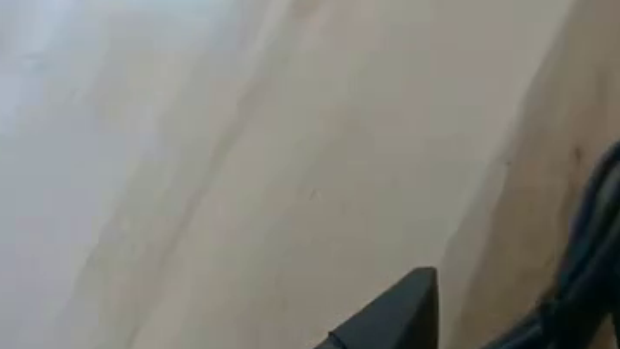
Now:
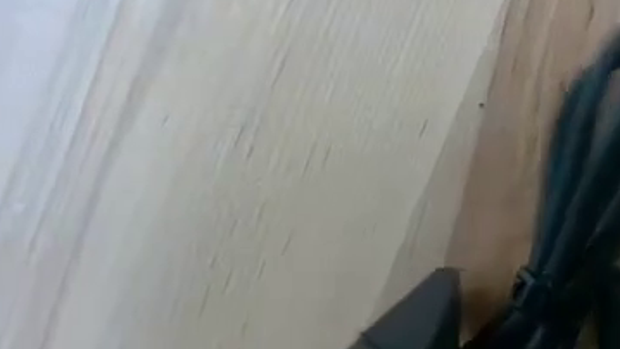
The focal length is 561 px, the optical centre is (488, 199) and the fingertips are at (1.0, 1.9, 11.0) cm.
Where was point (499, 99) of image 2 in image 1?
[524, 158]
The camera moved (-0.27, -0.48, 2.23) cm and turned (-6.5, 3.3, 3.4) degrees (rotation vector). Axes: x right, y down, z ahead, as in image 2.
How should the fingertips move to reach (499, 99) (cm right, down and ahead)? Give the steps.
Match in image 1: (524, 158)
Lens distortion: small, but there's too little parallax to triangulate reliably
Depth ≈ 11.3 cm
Right of the camera = (x - centre x) × depth / focal length = (499 - 488) × 11.3 / 561 = 0.2 cm
Down from the camera = (y - centre y) × depth / focal length = (99 - 199) × 11.3 / 561 = -2.0 cm
From the fingertips = (right, down, depth) - fingertips = (0.2, -2.0, 11.3) - (1.0, 1.9, 11.0) = (-0.8, -3.9, 0.3) cm
Would the fingertips close on that exact spot? no
